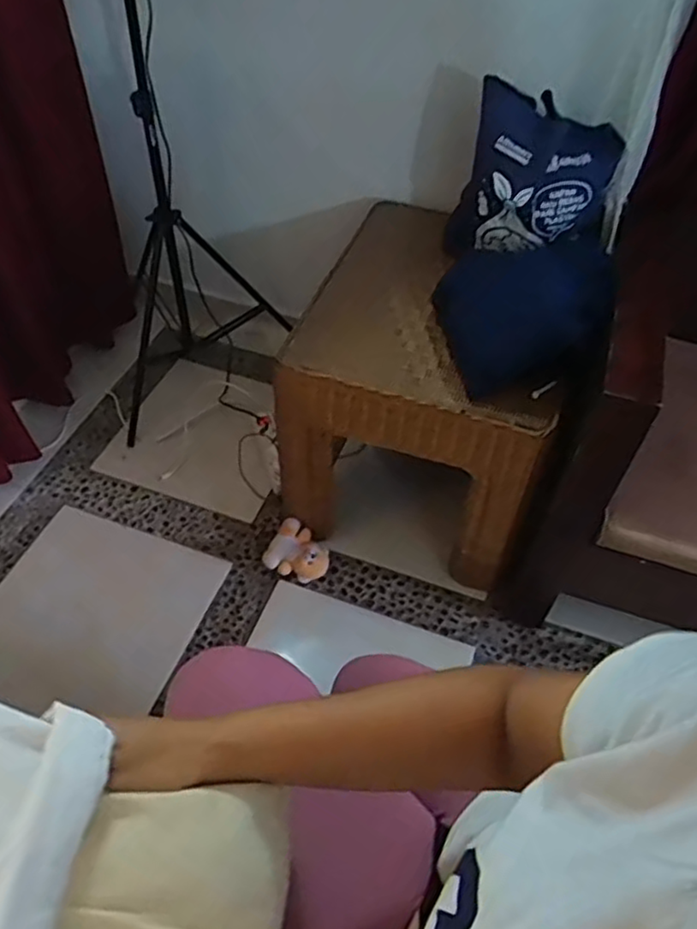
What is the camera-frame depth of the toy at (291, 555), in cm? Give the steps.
Opposite edges: (272, 538), (327, 571)
Real size parallel to the image plane: about 12.4 cm
Size in pixels = sqrt((327 - 272)^2 + (571 - 538)^2) = 64 px
Focal length: about 680 px
Depth = focal length * real size / size in pixels = 680 * 12.4 / 64 = 131.8 cm
